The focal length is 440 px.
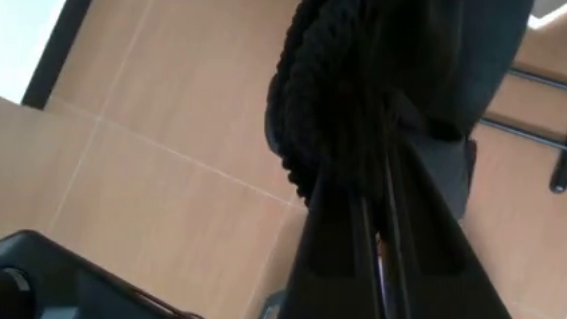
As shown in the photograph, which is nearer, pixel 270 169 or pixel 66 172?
pixel 270 169

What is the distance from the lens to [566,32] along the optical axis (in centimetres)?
115.3

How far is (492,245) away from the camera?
113.2 cm

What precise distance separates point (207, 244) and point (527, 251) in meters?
0.95

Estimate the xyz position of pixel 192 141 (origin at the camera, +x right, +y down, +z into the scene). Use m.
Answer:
(-0.299, -0.061, 1.517)

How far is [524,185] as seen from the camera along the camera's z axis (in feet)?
3.70

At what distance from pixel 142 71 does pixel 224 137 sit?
433 mm

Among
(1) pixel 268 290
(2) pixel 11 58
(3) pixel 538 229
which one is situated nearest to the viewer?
(3) pixel 538 229

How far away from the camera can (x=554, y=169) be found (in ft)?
3.63

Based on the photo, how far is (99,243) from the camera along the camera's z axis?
156.3 centimetres

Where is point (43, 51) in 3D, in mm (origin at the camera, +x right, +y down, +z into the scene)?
(-859, -391, 1686)

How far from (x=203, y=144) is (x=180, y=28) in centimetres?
45.7

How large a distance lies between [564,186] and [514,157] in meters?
0.15

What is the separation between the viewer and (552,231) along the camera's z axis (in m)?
1.08

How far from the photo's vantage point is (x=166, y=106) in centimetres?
158.1

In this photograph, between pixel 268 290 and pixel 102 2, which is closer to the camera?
pixel 268 290

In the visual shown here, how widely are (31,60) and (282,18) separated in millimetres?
919

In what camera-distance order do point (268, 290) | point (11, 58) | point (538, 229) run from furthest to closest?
point (11, 58)
point (268, 290)
point (538, 229)

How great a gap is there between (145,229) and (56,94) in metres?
0.68

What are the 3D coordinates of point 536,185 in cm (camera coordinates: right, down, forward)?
(69.5, 7.2, 111.7)

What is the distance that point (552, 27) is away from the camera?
1.17m

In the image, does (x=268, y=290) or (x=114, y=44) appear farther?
(x=114, y=44)

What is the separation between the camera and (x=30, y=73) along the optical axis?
5.516ft
